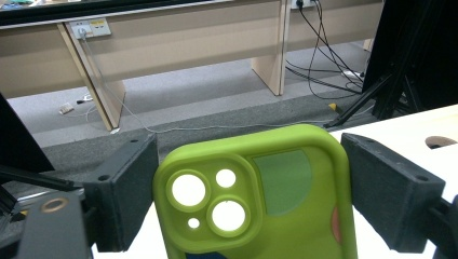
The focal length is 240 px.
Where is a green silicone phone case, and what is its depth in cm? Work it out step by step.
Position in the image: (273, 173)
Opposite edges: (157, 207), (349, 189)
Span in the image = √((349 - 157)² + (207 - 189)²) = 193 px
Real span ≈ 7.4 cm
Distance = focal length × real span / span in the image = 240 × 7.4 / 193 = 9.2 cm
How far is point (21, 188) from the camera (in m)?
1.27
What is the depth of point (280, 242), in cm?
9.2
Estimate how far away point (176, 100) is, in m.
1.83
